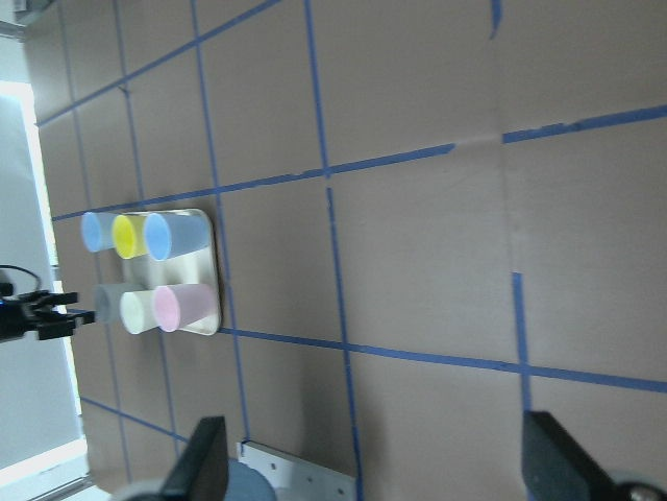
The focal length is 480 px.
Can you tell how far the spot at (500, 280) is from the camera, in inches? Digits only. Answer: 19.6
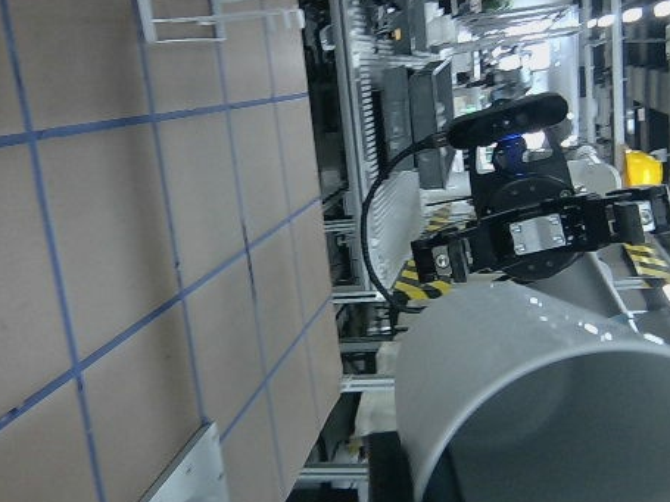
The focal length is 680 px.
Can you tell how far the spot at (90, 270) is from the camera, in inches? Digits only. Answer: 29.4
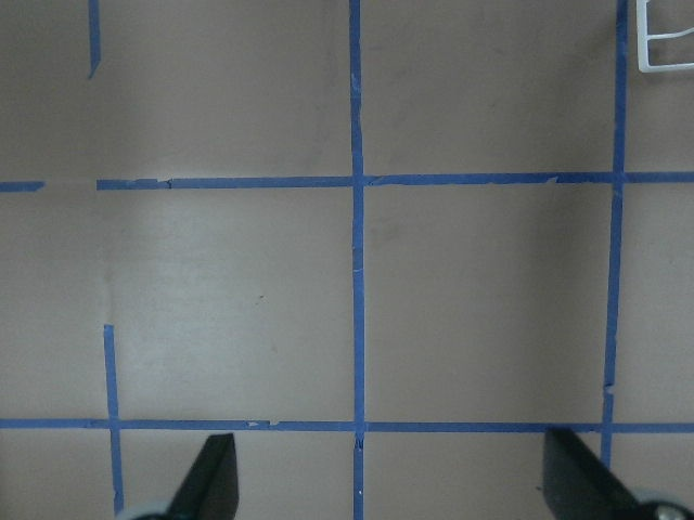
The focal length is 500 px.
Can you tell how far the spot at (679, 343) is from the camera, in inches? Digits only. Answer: 18.8
